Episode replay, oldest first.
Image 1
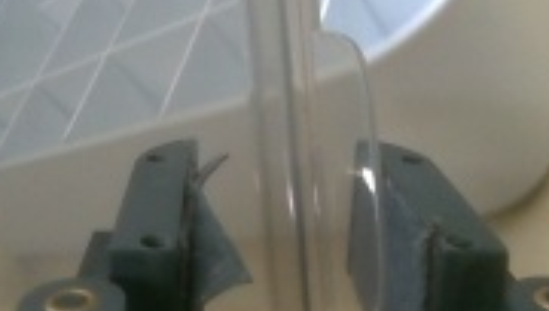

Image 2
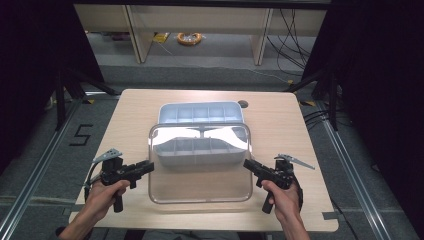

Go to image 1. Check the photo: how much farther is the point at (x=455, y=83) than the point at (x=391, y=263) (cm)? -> 7.3
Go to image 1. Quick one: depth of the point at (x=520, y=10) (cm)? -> 16.9
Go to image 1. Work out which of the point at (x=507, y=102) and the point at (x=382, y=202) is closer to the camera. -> point at (x=382, y=202)
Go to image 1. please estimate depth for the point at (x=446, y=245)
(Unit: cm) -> 7.6
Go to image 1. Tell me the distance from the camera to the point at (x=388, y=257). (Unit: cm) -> 8.9
